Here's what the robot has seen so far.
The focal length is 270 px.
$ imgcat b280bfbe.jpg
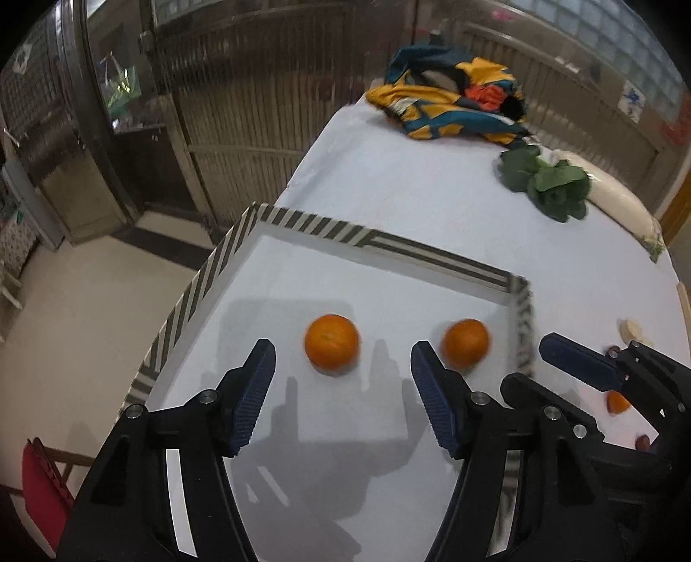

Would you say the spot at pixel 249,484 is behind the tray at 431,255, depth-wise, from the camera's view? no
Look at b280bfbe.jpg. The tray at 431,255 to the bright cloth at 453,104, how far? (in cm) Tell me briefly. About 31 centimetres, straight-line.
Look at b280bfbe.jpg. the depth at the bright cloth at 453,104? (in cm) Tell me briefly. Roughly 32 centimetres.
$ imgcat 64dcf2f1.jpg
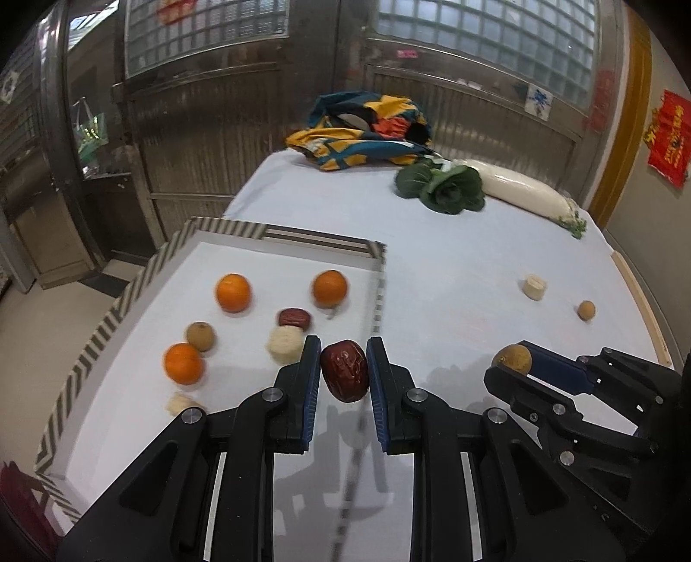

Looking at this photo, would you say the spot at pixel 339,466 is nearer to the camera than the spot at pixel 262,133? yes
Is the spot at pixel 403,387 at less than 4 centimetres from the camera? no
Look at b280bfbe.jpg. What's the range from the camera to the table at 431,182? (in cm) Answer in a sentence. The camera is 28 centimetres from the table at 431,182.
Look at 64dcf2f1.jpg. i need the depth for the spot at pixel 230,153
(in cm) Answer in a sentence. That's 70 centimetres.
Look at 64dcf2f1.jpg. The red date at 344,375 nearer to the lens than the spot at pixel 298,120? yes
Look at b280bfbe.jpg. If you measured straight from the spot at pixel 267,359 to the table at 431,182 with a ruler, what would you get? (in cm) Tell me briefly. About 27 centimetres.
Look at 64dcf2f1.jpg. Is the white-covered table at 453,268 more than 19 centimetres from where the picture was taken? yes
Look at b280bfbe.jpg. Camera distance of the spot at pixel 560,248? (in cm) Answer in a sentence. It's roughly 23 centimetres from the lens.
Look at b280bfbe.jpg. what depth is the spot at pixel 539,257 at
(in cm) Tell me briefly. 22 centimetres.
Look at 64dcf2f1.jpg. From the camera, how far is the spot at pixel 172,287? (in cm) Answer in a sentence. I'd say 24 centimetres.
